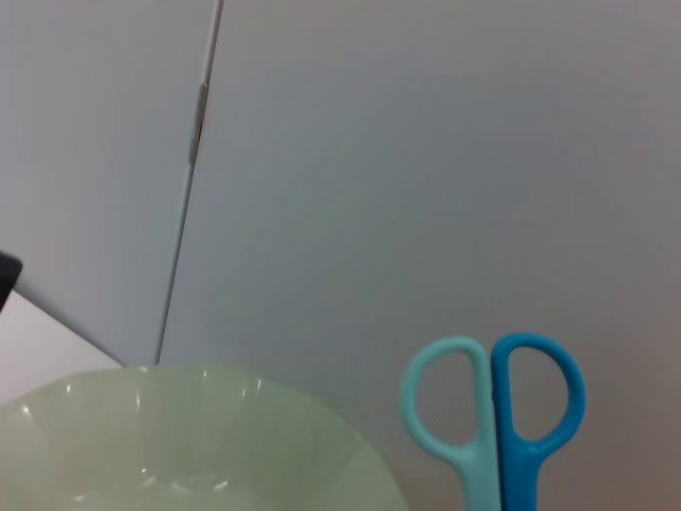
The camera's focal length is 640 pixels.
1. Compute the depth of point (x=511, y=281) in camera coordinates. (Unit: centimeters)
Roughly 29.0 cm.
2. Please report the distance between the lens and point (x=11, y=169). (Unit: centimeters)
Its depth is about 49.1 cm.
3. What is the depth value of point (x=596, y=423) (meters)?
Point (x=596, y=423) sits about 0.284 m away.
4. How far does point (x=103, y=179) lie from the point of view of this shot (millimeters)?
Point (x=103, y=179) sits about 432 mm away.
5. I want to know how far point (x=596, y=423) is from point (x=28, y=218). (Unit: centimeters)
Just about 41.8 cm.
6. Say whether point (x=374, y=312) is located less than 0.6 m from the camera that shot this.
Yes.
